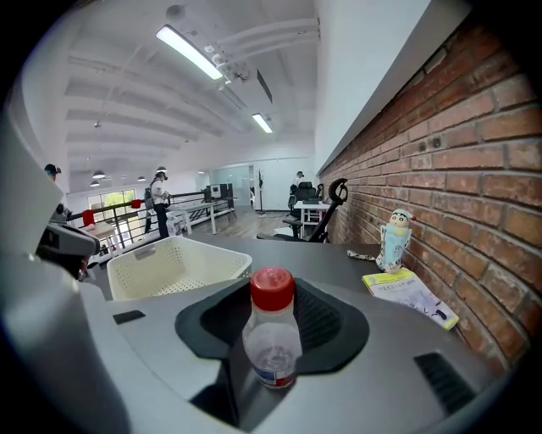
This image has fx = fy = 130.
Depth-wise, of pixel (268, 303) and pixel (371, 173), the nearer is pixel (268, 303).
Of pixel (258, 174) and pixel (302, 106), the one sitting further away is pixel (258, 174).
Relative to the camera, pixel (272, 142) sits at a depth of fifteen feet.
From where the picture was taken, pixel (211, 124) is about thirteen feet away.
